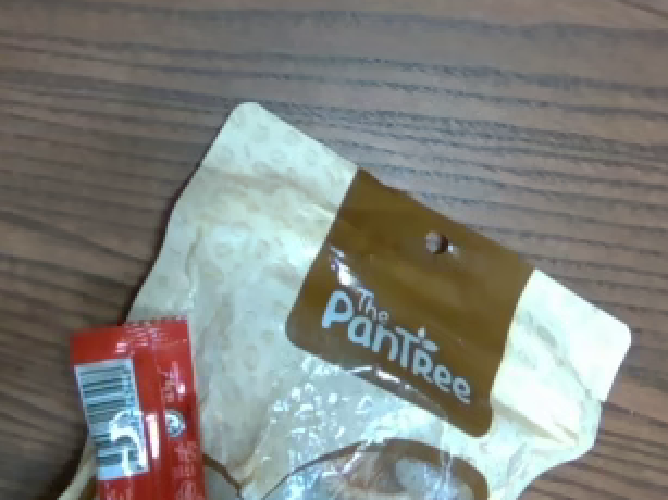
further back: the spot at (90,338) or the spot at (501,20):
The spot at (501,20).
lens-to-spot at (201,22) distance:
22 cm.
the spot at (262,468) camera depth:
20 cm.
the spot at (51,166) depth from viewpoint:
21 cm.
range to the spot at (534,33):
25 cm.
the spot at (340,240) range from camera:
22 cm.
